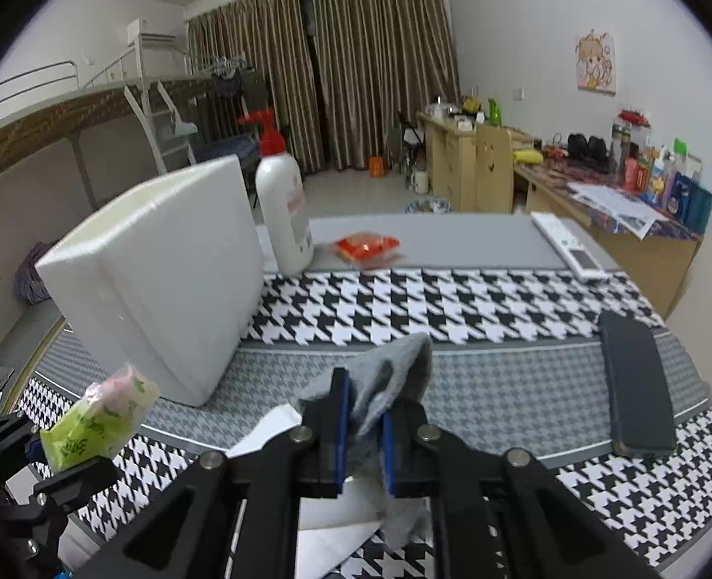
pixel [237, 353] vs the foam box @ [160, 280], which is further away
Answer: pixel [237, 353]
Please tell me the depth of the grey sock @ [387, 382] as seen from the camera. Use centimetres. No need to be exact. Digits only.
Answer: 10
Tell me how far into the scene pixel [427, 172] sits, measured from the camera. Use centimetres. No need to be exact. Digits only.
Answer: 257
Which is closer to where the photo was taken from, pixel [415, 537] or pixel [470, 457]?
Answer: pixel [470, 457]
